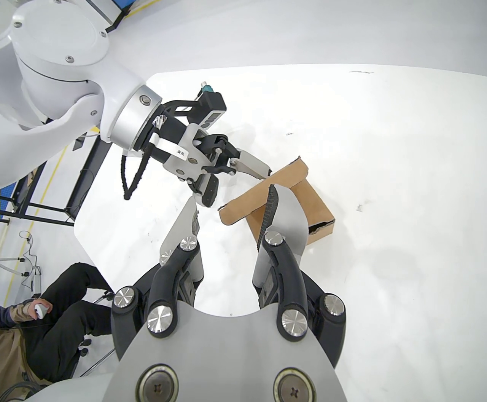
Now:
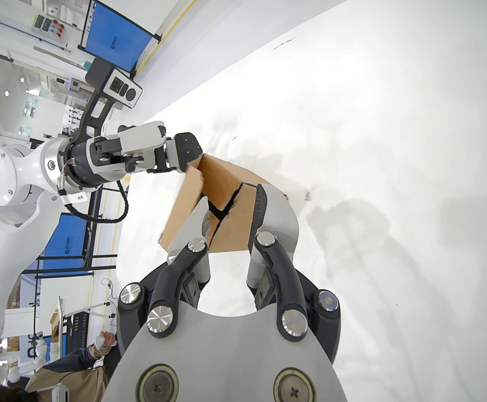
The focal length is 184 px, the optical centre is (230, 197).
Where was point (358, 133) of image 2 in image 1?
[412, 173]
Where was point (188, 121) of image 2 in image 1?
[228, 95]
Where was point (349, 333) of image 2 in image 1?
[375, 318]
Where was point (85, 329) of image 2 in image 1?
out of view
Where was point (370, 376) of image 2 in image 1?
[385, 350]
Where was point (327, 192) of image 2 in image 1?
[377, 209]
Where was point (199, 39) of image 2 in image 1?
[217, 11]
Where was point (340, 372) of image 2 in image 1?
[362, 347]
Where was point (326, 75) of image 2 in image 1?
[395, 118]
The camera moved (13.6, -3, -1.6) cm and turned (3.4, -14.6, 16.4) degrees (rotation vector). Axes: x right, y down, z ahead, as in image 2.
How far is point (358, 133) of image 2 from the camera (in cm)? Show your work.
Match in image 1: (412, 173)
Lens distortion: too large to triangulate
Estimated depth ≈ 16.4 cm
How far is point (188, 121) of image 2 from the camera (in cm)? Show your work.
Match in image 1: (228, 95)
Lens distortion: small
With the camera's turn undone = (228, 95) rotated by (-3.4, 14.6, -16.4) degrees = (247, 106)
Parallax in x = 247 - 188 = 59 px
Pixels from centre = 247 - 230 = 17 px
Depth = (focal length * move right - pixels from centre * move ahead) / parallax = (184 * 13.6 - 17 * (-1.6)) / 59 = (2502.4 - (-27.2)) / 59 = 2529.6 / 59 = 42.9 cm
